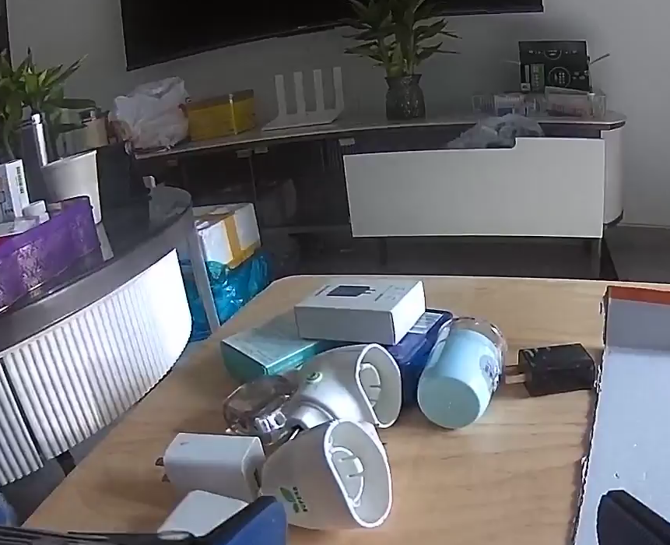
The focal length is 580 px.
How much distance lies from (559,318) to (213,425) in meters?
0.277

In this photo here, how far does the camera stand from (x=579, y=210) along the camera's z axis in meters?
1.174

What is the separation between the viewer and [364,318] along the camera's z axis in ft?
1.209

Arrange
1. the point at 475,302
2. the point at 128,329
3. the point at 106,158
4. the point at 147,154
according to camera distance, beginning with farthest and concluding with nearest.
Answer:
the point at 147,154 > the point at 106,158 > the point at 128,329 > the point at 475,302

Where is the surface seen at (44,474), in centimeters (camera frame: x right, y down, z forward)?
(-38.6, 23.8, 65.0)

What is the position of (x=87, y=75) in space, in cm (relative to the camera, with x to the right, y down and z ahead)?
(-96.5, -77.0, 200.0)

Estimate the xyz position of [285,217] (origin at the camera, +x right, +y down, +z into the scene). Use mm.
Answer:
(-148, -165, 1731)

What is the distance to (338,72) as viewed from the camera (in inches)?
65.34

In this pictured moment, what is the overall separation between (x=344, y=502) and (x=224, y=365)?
23.6 centimetres

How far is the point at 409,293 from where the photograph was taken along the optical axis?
38.3cm

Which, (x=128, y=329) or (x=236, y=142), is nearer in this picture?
(x=128, y=329)

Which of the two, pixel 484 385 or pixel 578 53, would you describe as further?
pixel 578 53

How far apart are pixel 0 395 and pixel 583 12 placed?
1.553 meters

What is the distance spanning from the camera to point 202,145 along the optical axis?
1628 millimetres

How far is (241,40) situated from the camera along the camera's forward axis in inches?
67.22

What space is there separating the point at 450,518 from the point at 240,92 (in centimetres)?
165.6

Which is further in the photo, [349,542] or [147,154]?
[147,154]

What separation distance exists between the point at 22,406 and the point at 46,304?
140 millimetres

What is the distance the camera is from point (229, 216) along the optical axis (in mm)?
1436

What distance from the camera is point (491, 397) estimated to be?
0.317 metres

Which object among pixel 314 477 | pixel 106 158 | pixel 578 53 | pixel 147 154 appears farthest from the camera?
pixel 147 154

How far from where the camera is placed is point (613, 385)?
1.090 ft

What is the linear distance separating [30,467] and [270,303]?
0.353 metres
